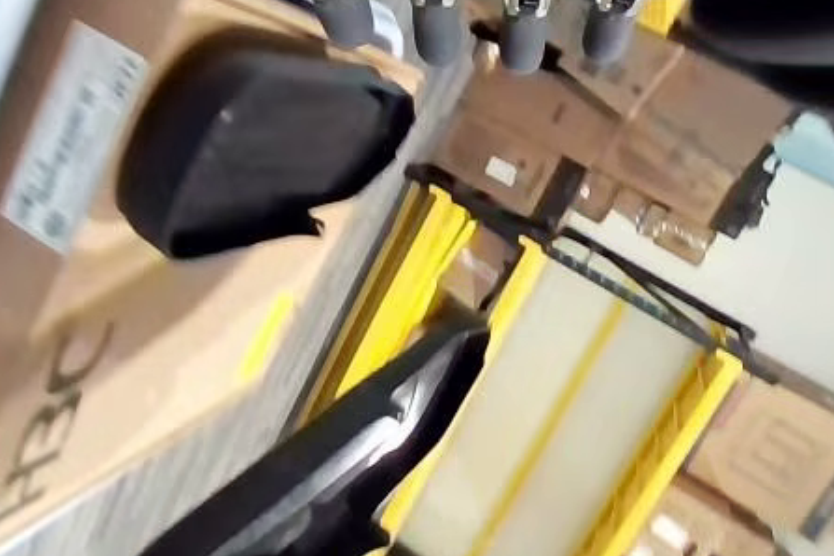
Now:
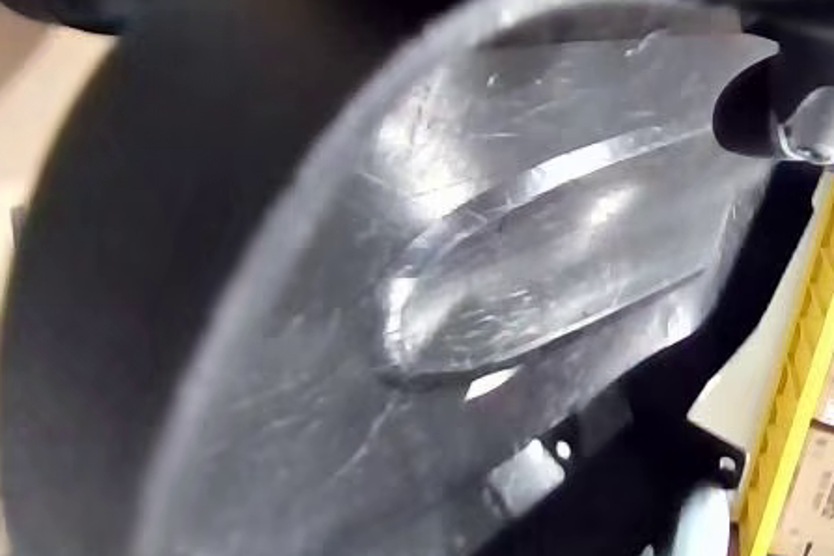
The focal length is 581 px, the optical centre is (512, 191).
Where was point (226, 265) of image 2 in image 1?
on the gripper
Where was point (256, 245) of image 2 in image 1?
moved
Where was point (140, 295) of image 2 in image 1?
on the gripper
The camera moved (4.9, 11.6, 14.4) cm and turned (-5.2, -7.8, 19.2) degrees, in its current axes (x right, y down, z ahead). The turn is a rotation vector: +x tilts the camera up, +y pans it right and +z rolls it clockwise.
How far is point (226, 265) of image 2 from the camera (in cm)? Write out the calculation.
In image 1: it moves with the camera, so can't triangulate
Depth: about 6.4 cm
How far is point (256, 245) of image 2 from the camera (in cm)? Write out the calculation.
In image 1: it moved, so can't triangulate
Depth: about 6.4 cm
